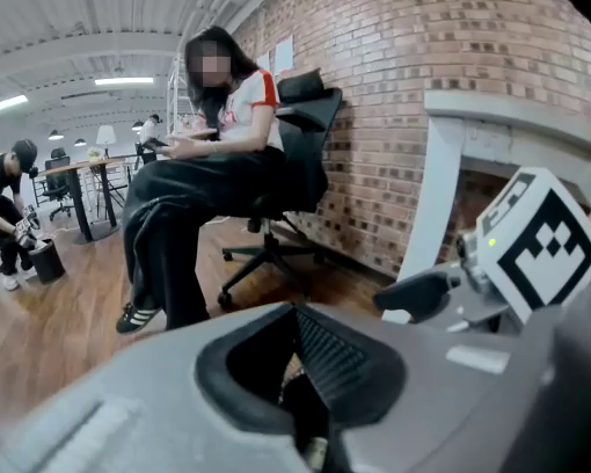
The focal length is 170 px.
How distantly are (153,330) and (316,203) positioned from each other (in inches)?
34.60

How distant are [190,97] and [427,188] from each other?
0.861 meters

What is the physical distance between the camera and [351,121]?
30.34 inches

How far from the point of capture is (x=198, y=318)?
505mm

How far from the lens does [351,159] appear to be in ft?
2.768

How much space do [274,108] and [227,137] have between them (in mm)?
212

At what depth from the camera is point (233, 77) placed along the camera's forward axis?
1.634 ft

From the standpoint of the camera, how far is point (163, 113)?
10.428 feet

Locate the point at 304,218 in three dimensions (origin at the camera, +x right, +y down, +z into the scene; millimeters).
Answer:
(62, -126, 1216)

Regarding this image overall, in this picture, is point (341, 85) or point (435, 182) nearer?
point (435, 182)

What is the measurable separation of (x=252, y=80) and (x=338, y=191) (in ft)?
2.303

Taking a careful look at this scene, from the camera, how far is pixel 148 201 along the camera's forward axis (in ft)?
1.188

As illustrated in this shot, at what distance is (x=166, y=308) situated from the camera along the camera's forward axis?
424 mm

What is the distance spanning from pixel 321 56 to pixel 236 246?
1396 millimetres

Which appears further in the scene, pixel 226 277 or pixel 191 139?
pixel 226 277

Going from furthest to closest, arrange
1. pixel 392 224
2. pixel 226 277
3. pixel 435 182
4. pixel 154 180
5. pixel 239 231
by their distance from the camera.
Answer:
pixel 239 231
pixel 226 277
pixel 392 224
pixel 154 180
pixel 435 182

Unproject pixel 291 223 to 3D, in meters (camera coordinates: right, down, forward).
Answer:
(-0.021, -0.072, 0.935)

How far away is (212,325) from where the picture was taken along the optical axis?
83 mm

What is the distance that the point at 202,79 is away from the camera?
0.456m

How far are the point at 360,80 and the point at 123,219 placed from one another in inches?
44.65

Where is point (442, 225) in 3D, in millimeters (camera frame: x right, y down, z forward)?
(210, -11, 210)

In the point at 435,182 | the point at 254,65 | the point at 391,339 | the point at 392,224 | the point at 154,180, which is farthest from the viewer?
the point at 392,224

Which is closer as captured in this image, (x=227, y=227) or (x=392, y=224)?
(x=392, y=224)
